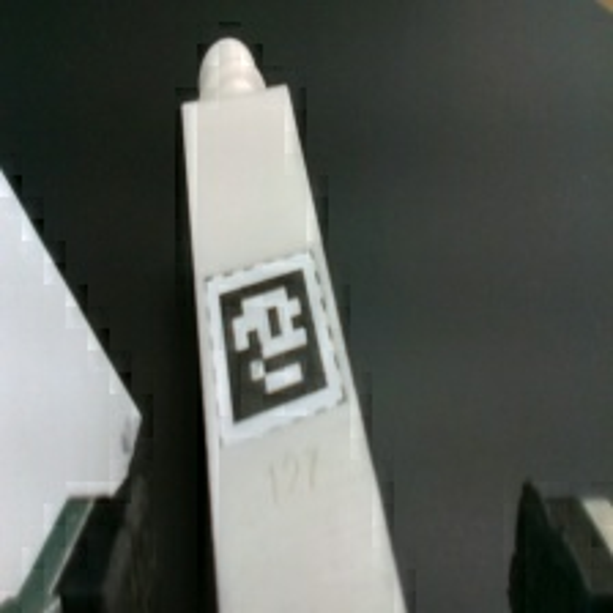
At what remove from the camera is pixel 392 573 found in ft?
0.24

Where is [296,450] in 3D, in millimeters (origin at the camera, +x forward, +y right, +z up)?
(83, -3, -16)

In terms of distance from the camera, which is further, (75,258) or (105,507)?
(75,258)

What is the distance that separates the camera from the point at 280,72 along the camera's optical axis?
184 millimetres

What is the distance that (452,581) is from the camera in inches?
4.16

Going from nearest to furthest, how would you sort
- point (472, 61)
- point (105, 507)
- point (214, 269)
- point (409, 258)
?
point (105, 507) < point (214, 269) < point (409, 258) < point (472, 61)

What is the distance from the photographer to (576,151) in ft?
0.56

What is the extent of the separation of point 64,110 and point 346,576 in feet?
0.51

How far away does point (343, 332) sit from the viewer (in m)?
0.13

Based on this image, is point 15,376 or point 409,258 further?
point 409,258

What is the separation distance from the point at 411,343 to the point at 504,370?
28mm

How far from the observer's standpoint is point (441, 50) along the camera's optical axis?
19.6 cm

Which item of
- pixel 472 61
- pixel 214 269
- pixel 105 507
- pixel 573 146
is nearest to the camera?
pixel 105 507

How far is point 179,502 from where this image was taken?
0.362ft

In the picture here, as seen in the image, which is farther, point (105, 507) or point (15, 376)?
point (15, 376)

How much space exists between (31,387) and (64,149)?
0.201 ft

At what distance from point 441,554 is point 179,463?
69mm

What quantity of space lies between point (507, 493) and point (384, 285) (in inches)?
1.95

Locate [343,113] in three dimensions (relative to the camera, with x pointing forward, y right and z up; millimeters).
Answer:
(175, 13, 43)

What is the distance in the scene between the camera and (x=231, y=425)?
0.09 meters

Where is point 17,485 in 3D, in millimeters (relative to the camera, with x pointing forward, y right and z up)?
(109, -74, -26)

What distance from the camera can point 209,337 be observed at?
0.09m

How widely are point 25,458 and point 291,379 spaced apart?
7.5 centimetres
